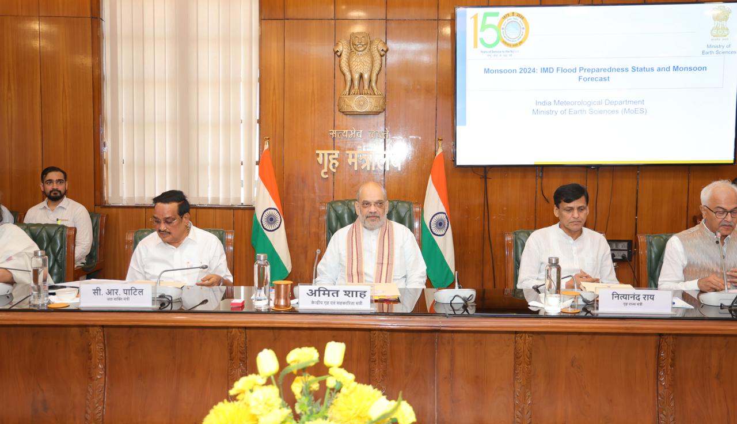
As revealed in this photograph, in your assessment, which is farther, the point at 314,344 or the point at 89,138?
the point at 89,138

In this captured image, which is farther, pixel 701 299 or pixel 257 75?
pixel 257 75

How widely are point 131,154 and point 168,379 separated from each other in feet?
11.0

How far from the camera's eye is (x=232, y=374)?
2180 millimetres

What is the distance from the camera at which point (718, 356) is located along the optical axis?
7.01ft

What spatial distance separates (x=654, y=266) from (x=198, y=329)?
250 cm

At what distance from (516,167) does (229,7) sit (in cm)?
277

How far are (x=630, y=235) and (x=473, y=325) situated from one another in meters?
3.14

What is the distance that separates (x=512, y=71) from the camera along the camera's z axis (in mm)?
4422

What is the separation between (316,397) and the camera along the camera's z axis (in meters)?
2.10

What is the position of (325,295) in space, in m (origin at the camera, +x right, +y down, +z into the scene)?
(-0.17, 0.32, 2.23)

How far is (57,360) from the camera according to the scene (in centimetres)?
218

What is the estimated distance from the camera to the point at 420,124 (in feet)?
15.6

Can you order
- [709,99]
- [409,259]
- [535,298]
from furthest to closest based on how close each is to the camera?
[709,99] > [409,259] > [535,298]

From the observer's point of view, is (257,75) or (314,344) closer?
(314,344)

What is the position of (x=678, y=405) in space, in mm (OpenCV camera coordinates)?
(1141, 713, 2119)

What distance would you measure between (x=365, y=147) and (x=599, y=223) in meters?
2.01

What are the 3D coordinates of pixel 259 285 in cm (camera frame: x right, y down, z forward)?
(-45, 31, 240)

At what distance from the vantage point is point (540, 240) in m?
3.26

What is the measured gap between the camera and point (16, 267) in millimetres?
3041

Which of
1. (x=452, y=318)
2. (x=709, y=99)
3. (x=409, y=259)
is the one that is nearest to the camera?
(x=452, y=318)

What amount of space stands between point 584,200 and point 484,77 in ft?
5.30

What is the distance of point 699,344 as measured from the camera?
7.00 feet
